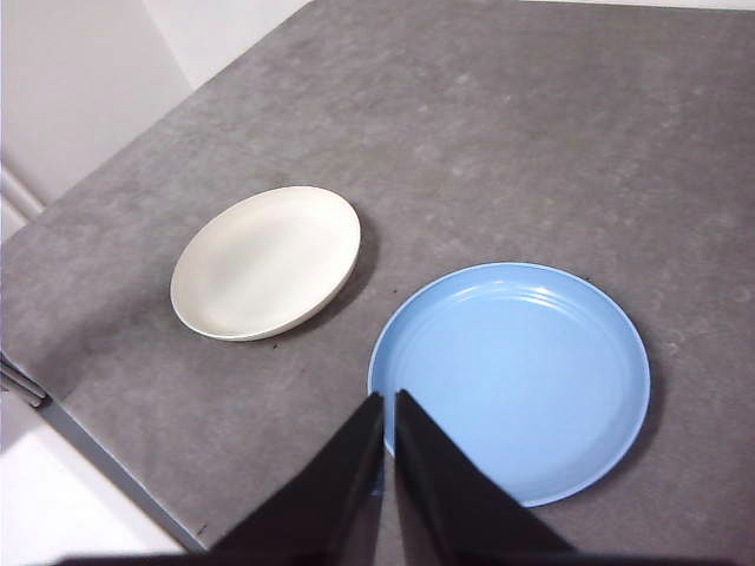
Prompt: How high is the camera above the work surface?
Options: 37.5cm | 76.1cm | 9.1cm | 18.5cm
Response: 37.5cm

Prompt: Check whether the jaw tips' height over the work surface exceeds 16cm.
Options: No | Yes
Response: Yes

